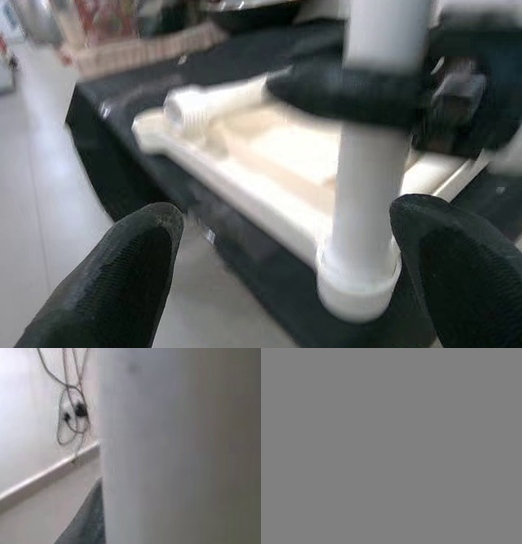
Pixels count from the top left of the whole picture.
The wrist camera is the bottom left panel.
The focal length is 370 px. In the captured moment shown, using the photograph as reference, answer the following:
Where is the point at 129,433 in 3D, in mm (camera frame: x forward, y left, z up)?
(62, 0, 2)

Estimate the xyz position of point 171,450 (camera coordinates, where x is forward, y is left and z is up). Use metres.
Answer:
(0.059, -0.007, -0.001)

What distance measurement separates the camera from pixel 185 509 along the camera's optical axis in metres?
0.061

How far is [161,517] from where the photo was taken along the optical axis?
6.3cm

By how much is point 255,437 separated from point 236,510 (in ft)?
0.042

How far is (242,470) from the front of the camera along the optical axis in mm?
55

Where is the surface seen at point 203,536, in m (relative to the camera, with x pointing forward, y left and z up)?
(0.061, -0.012, -0.015)

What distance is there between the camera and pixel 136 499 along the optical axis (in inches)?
2.56

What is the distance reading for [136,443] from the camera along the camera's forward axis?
0.062 meters

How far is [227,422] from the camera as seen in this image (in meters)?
0.053

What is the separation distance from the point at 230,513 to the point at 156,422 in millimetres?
19

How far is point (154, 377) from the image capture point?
56 mm

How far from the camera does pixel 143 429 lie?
0.198 ft

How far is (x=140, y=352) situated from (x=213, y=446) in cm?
1.8

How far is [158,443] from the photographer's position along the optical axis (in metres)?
0.059

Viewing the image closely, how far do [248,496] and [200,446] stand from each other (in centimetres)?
1.1
